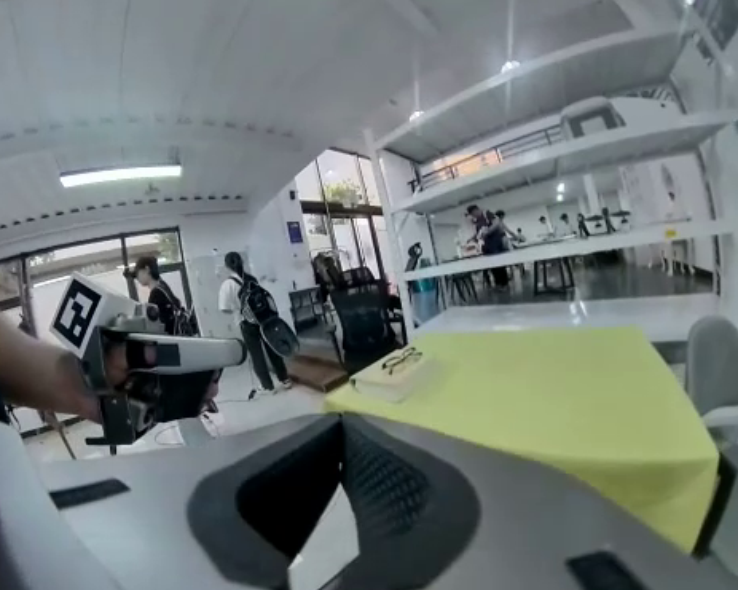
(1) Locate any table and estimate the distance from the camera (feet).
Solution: (x=544, y=397), 1.4 ft
